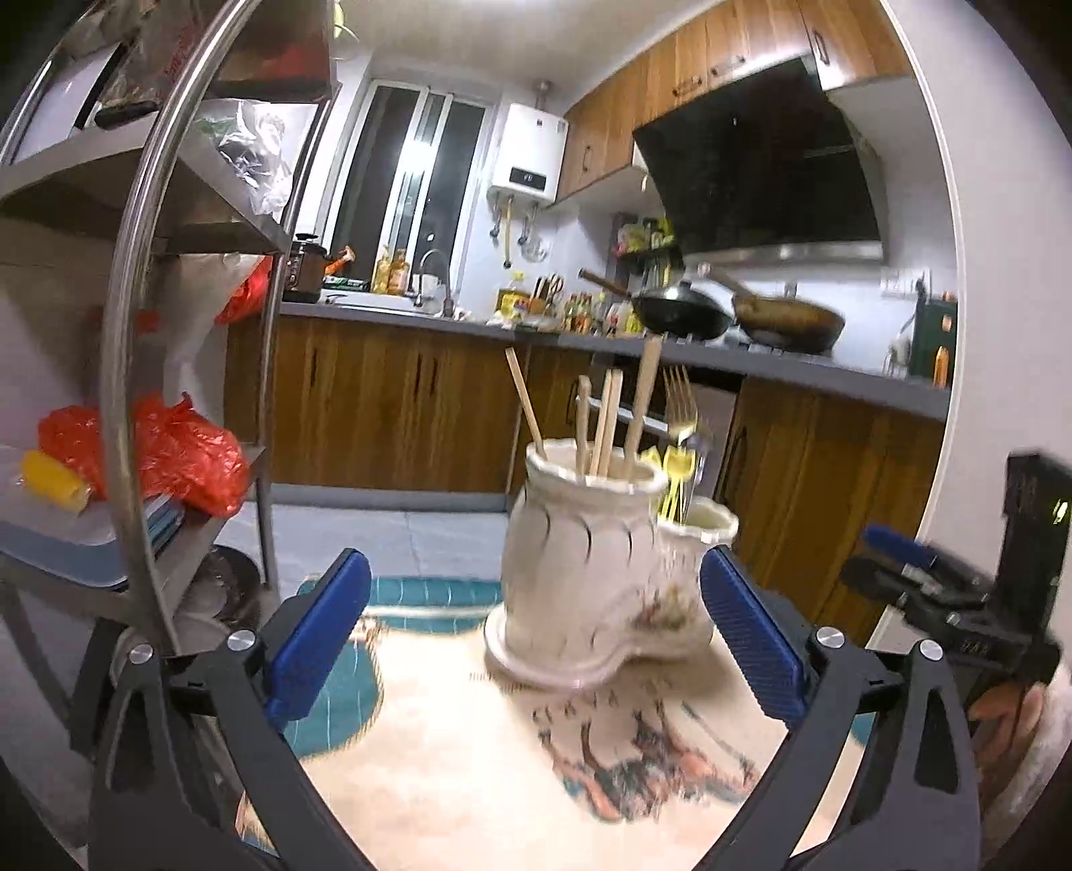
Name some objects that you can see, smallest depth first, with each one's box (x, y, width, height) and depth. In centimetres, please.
- wooden chopstick: [624, 336, 39, 144], 19.6 cm
- white ceramic utensil holder: [485, 440, 183, 249], 20.7 cm
- white ceramic utensil holder: [634, 497, 105, 162], 25.3 cm
- wooden chopstick: [597, 369, 27, 109], 27.5 cm
- yellow plastic fork: [659, 445, 38, 79], 30.4 cm
- black range hood: [635, 58, 249, 206], 93.1 cm
- red plastic bag: [215, 257, 58, 68], 101.7 cm
- black wok: [580, 270, 153, 71], 116.7 cm
- black rice cooker: [283, 233, 47, 71], 136.4 cm
- white water heater: [490, 104, 79, 102], 181.0 cm

